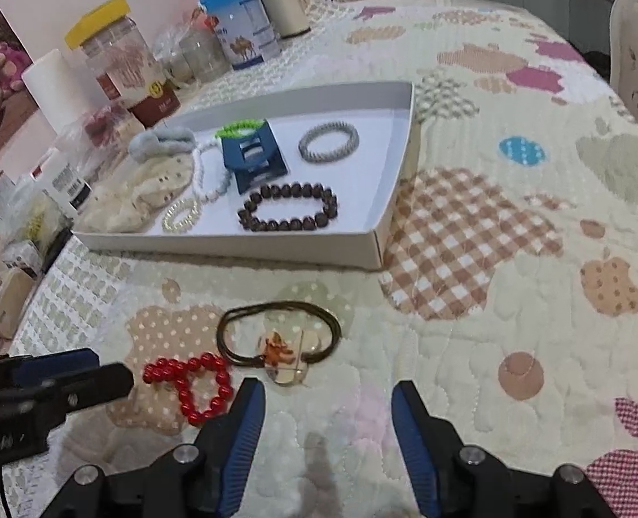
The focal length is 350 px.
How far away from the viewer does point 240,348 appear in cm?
20.6

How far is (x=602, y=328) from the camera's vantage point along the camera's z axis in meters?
0.15

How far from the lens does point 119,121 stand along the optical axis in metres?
0.45

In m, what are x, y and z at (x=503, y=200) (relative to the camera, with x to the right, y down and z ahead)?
(0.131, -0.045, 0.221)

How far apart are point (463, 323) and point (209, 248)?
0.18 m

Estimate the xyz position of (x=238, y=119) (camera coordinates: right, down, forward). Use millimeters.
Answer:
(-98, -174, 396)

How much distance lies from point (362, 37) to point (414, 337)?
1.842ft

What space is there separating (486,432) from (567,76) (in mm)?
449

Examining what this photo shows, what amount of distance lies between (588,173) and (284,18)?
63.6cm

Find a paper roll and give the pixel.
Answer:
[53,89]

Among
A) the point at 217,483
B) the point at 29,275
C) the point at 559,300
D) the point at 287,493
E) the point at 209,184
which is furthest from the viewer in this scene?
the point at 29,275

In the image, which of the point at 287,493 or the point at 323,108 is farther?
the point at 323,108

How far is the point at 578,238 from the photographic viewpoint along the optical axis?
0.607 ft

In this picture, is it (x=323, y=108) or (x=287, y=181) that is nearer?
(x=287, y=181)

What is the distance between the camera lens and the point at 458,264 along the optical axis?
0.654ft

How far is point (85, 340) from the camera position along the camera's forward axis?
25.5 centimetres

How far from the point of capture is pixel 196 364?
19.5cm

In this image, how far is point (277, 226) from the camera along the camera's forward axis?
0.25 meters
